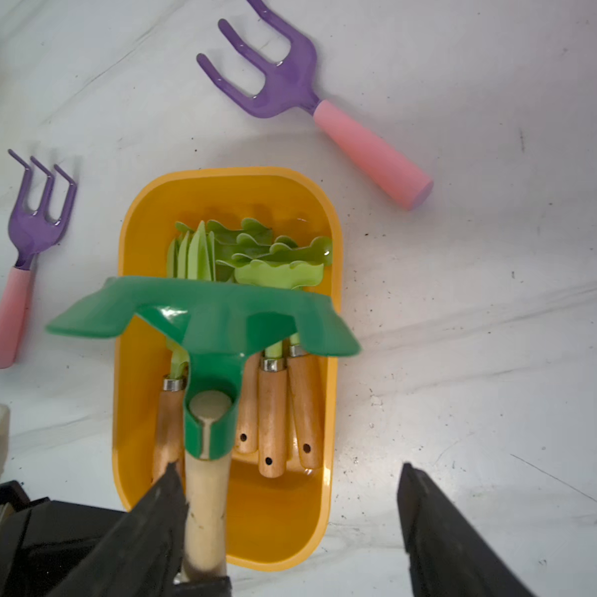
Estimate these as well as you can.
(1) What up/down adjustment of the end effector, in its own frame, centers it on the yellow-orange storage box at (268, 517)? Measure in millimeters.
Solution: 162 down
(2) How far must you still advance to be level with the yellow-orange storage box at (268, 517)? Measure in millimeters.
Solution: 95
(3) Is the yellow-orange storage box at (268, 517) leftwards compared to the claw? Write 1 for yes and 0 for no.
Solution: 1
